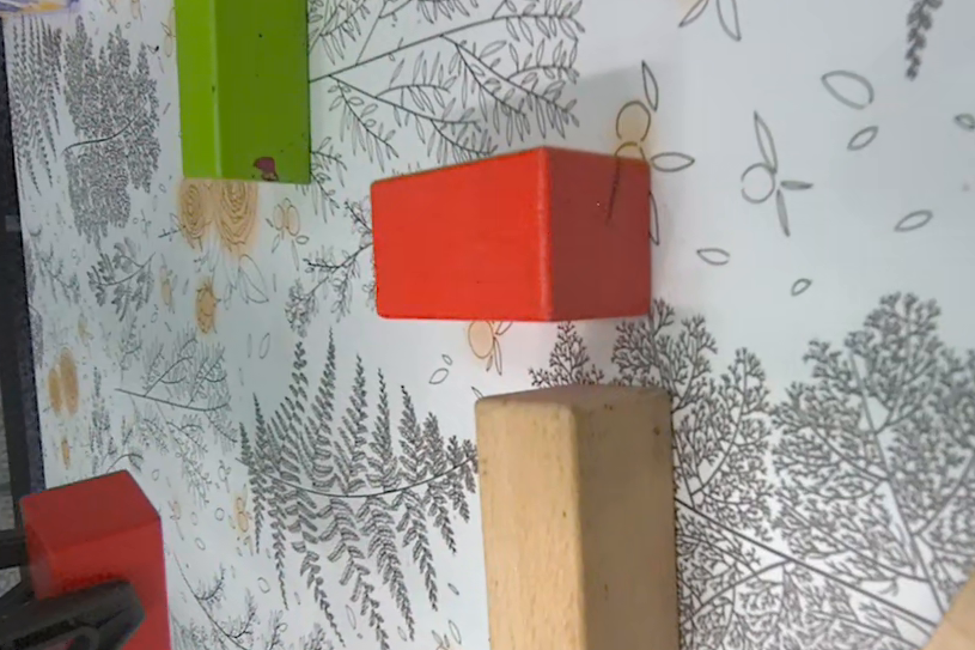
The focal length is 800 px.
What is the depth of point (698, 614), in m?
0.167
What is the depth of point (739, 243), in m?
0.150
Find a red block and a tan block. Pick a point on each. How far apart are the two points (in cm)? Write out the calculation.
Red block: at (512, 237), depth ≈ 15.0 cm
Tan block: at (576, 451), depth ≈ 14.7 cm
Difference in the image plane ≈ 3.9 cm
Depth difference = 15.0 − 14.7 = 0.3 cm
Total distance = √(difference in the image plane² + depth difference²) = √(3.9² + 0.3²) = 3.9 cm
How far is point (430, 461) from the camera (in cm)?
23.1
